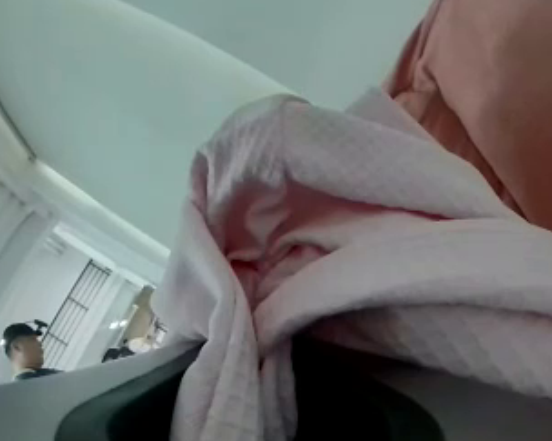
* **nearer to lens (the spot at column 384, row 42 / the spot at column 422, row 178):** spot at column 422, row 178
* **the spot at column 402, row 146 vs the spot at column 207, row 117 closest:** spot at column 402, row 146
* **the cloth located at column 413, row 264 to the spot at column 100, row 271 straight line (mm):** 6780
* **lens-to-cloth located at column 413, row 264 distance (mm):** 84
* **the spot at column 278, row 133 camera distance (mm):** 102
